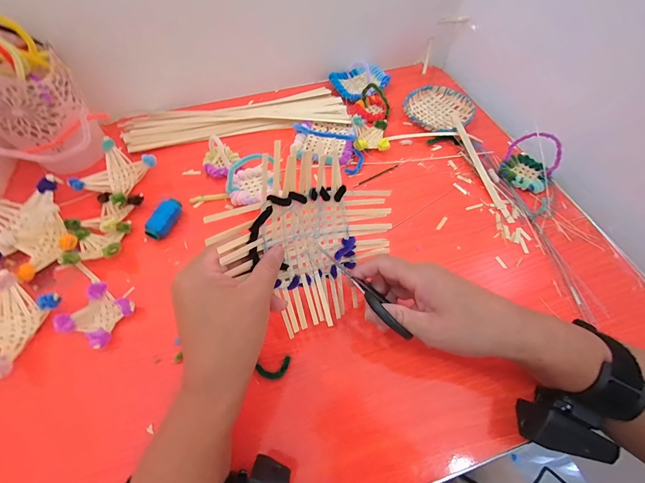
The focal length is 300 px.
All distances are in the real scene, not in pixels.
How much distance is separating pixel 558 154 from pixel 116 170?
60.5 centimetres

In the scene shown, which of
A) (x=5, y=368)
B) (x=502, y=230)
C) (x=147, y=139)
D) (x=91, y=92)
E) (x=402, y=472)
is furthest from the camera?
(x=91, y=92)

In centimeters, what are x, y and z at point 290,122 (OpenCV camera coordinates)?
(-5.2, -19.1, 47.2)

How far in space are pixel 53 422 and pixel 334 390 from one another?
0.351 m

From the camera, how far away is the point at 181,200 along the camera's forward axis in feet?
1.342

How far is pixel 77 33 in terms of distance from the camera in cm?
49.4

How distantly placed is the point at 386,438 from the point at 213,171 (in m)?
0.384

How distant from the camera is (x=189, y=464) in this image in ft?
0.598

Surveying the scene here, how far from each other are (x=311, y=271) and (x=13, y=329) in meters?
0.326

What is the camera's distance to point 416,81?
56.6cm

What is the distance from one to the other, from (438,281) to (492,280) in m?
0.149

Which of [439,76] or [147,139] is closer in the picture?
[147,139]

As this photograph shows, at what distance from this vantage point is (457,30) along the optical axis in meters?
0.556

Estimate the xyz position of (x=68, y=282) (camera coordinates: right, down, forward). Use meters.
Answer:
(-0.298, 0.048, 0.347)

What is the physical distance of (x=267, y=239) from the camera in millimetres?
258

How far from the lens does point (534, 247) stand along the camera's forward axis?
365 millimetres

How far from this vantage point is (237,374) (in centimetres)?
20.0

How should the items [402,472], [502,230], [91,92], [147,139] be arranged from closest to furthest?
[402,472], [502,230], [147,139], [91,92]

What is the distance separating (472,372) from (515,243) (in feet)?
0.581

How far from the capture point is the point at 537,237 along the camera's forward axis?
37.0 cm

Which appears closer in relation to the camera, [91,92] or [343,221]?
[343,221]

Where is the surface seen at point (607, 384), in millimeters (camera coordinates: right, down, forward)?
(213, 107, 221)

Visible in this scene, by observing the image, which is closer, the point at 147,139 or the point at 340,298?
the point at 340,298
